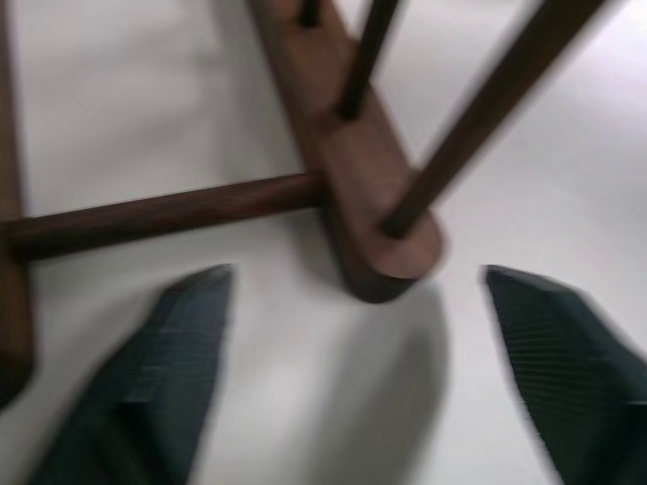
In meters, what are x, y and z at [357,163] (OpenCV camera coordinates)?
(0.009, -0.022, 0.107)

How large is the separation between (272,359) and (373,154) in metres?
0.061

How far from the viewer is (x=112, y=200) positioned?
0.359 feet

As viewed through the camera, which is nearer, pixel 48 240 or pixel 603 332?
pixel 603 332

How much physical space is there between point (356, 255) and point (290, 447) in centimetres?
4.8

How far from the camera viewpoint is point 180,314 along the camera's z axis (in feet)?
0.236

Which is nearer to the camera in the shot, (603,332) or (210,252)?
(603,332)

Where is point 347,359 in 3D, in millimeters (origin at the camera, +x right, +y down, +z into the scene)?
(7, 30, 105)

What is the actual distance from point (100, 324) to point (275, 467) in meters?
0.053

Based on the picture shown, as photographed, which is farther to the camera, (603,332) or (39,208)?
(39,208)

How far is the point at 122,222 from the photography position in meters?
0.098

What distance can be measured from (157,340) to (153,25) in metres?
0.127

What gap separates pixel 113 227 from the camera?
0.321ft

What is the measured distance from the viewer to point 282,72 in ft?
0.420

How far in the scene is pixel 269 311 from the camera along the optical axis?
0.348ft

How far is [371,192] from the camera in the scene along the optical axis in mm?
103

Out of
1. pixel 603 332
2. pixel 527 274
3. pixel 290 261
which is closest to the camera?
pixel 603 332

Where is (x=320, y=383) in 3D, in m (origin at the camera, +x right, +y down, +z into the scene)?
(0.000, 0.035, 0.101)

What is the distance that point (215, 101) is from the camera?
0.134 meters

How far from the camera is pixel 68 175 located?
109 mm

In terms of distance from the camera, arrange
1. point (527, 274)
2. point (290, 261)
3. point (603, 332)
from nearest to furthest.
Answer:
point (603, 332)
point (527, 274)
point (290, 261)

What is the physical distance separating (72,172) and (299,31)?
8.0cm

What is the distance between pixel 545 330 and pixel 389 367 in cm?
4.4
